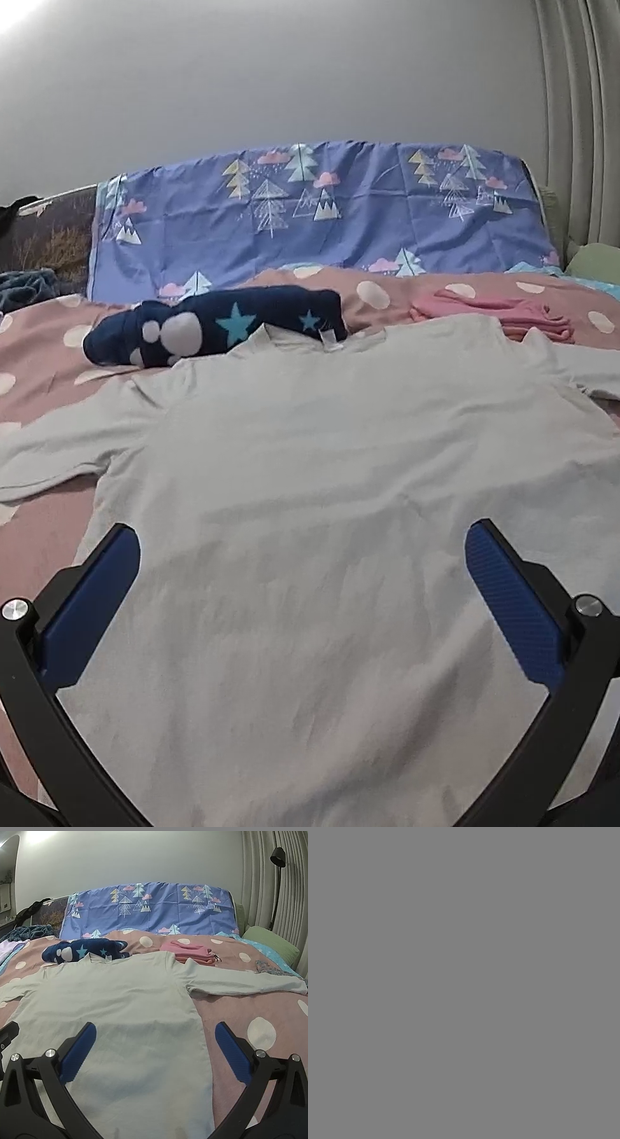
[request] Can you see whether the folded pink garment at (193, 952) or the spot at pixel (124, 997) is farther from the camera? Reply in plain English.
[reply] That would be the folded pink garment at (193, 952).
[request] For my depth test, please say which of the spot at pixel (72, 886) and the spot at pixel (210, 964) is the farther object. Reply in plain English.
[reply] Probably the spot at pixel (72, 886).
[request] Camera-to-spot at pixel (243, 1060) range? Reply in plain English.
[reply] 0.065 meters, roughly.
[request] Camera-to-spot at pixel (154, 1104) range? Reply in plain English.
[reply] The depth is 0.136 meters.
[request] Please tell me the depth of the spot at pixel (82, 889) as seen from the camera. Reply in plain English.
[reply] Estimated at 1.011 meters.
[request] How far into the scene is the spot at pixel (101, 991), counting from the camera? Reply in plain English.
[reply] Its depth is about 0.318 meters.
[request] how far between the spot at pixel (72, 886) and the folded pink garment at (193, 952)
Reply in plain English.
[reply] Roughly 1.320 meters.
